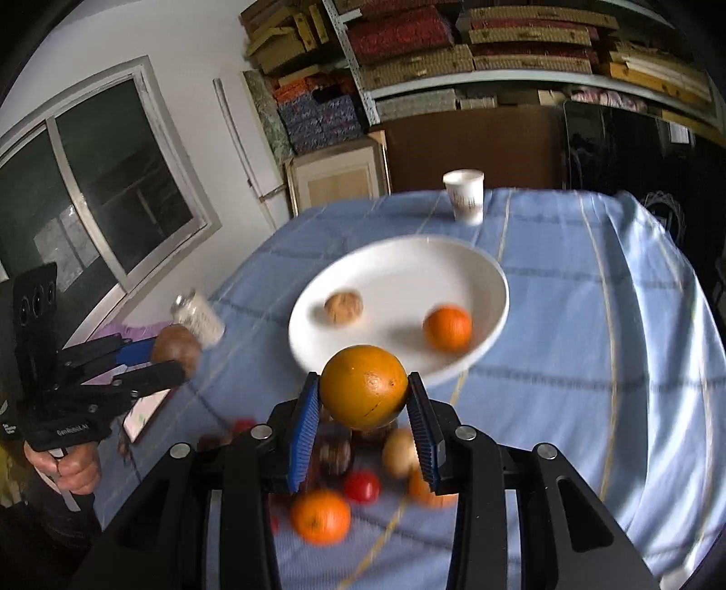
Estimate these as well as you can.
In this image, the depth of the spot at (586, 322) is roughly 238mm.
Of the spot at (384, 354) and the spot at (323, 278), the camera is farther from the spot at (323, 278).
Of the spot at (363, 159) and the spot at (209, 431), nearest the camera position is the spot at (209, 431).
In this image, the spot at (442, 178) is behind the spot at (439, 453) by roughly 1118mm.
The actual distance between the spot at (442, 178) and the spot at (384, 354) is close to 1306mm.
